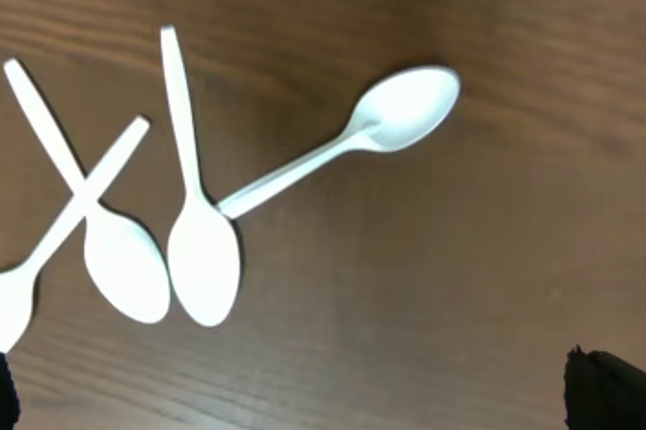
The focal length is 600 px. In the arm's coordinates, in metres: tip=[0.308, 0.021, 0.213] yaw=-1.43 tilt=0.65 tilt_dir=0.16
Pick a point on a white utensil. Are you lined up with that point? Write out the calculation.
White utensil: at (407, 105)
Where the gripper would land if it went straight down: (285, 316)
Offset right in the image ≈ 0.065 m
Offset up in the image ≈ 0.113 m
Image right, in the arm's axes = (cos(yaw), sin(yaw)) = (cos(-1.43), sin(-1.43)) = (0.140, -0.990)
Image up, in the arm's axes = (-sin(yaw), cos(yaw)) = (0.990, 0.140)
Move = offset right · image right + offset up · image up = 0.065 · (0.140, -0.990) + 0.113 · (0.990, 0.140) = (0.121, -0.049) m
Goal = tip + move = (0.308, 0.021) + (0.121, -0.049) = (0.429, -0.028) m
Distance to move = √(0.121² + (-0.049)²) = 0.131 m
Lined up (within 0.02 m)? 0.131 ≥ 0.02, so no
